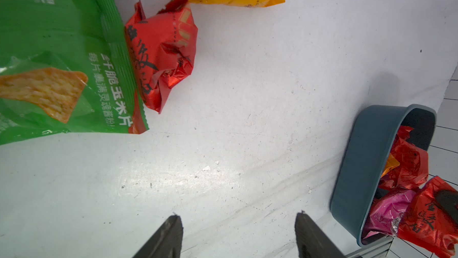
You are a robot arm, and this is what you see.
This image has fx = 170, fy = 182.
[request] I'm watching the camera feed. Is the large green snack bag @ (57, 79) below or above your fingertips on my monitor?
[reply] The large green snack bag @ (57, 79) appears above the fingertips in the image.
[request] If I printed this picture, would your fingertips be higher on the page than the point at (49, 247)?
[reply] Yes.
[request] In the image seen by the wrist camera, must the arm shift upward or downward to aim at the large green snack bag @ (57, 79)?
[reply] Head up to aim at the large green snack bag @ (57, 79).
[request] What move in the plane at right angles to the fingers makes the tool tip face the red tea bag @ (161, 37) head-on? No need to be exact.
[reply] That's 0.04 m to the left and 0.08 m up.
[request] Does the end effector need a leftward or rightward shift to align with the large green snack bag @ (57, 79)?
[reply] Hmm, left.
